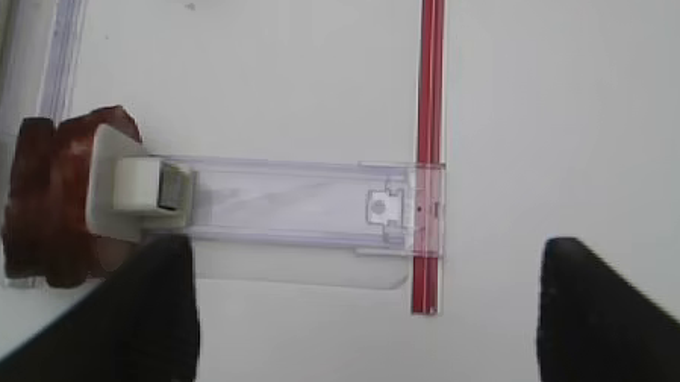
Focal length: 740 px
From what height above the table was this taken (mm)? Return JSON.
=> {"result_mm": 309}
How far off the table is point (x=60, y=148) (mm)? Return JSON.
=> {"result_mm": 56}
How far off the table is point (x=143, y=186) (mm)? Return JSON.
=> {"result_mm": 44}
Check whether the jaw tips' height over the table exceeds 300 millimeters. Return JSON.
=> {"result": false}
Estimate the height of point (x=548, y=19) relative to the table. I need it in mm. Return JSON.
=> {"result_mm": 0}
